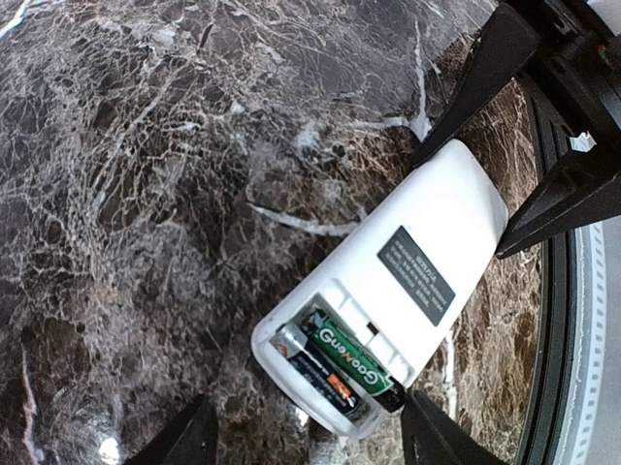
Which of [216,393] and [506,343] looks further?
[506,343]

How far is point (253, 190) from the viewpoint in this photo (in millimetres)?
120

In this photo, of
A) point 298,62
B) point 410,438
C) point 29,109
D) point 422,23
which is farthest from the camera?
point 422,23

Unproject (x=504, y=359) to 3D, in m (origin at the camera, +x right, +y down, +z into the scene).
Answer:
(0.107, 0.067, 0.146)

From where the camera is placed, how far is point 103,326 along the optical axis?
0.091 meters

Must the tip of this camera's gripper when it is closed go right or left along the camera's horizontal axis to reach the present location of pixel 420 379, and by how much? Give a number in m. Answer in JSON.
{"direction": "right", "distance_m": 0.048}

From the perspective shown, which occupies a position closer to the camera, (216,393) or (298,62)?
(216,393)

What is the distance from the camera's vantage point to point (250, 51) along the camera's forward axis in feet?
0.441

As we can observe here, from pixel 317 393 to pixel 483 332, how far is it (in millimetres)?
99

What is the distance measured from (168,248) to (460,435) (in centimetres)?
10.1

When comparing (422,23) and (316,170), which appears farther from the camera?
(422,23)

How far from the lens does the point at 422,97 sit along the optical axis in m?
0.167

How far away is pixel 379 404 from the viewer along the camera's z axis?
99 mm

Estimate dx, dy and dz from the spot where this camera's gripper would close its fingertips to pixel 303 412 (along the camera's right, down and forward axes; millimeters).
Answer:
(-2, 9, 14)

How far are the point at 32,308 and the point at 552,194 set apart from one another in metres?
0.224

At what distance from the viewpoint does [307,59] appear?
14.4 cm

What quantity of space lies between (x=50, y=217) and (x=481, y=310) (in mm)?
189

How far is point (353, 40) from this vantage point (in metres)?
0.160

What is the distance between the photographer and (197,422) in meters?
0.072

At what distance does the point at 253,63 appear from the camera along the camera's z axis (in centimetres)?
13.3

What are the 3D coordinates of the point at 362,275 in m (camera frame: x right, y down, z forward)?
(0.019, 0.013, 0.106)

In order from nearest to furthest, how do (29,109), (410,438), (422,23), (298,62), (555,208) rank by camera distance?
1. (410,438)
2. (29,109)
3. (555,208)
4. (298,62)
5. (422,23)

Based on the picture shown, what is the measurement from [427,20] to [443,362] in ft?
0.731

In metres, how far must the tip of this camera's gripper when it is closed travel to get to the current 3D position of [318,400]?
0.004

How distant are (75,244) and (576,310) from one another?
0.971 feet

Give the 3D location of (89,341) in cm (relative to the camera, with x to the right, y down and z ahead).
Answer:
(-6.8, 3.4, 8.8)

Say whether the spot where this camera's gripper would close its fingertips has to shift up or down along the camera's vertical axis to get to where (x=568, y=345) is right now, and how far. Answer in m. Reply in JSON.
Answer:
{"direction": "down", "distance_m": 0.024}
